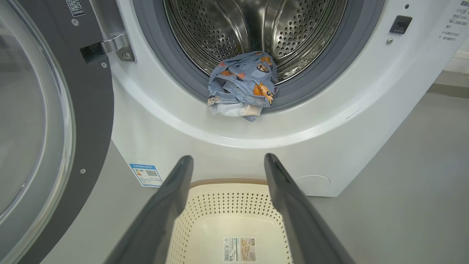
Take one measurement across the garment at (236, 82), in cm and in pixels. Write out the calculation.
Real size ≈ 12.0 cm
Opposite edges: (209, 78), (276, 90)
Size in pixels = √((276 − 209)² + (90 − 78)²) = 68 px
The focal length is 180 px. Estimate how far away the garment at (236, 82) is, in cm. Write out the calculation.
Distance from the camera = focal length × real size / size in pixels = 180 × 12.0 / 68 = 31.8 cm
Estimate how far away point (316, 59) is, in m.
0.301
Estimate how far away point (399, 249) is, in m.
0.409
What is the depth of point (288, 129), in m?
0.353
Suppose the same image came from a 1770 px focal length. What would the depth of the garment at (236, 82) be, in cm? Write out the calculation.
Distance from the camera = focal length × real size / size in pixels = 1770 × 12.0 / 68 = 312.4 cm
